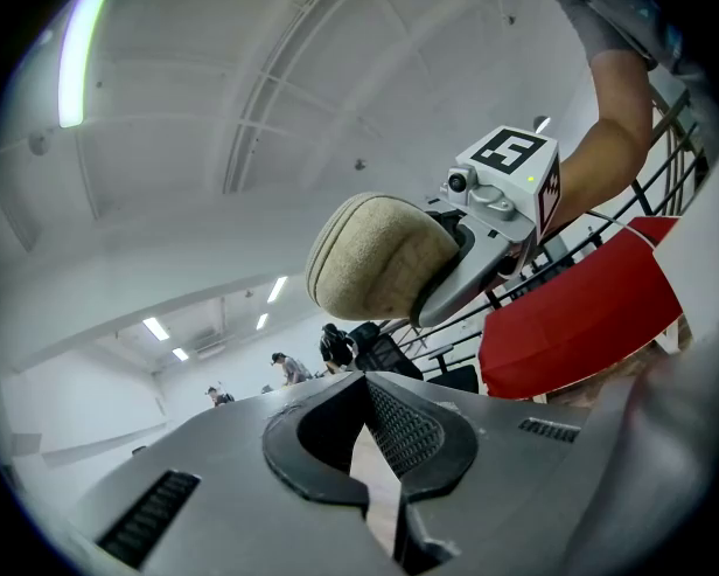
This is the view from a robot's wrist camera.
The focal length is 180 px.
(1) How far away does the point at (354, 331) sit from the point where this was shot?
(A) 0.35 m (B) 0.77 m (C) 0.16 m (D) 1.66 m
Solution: (D)
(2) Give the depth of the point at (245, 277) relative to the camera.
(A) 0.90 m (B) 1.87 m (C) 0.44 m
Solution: (B)
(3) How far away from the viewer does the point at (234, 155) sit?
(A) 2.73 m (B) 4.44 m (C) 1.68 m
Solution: (C)
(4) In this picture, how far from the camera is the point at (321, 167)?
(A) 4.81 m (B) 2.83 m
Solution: (B)
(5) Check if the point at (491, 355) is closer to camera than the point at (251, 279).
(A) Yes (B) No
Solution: (A)
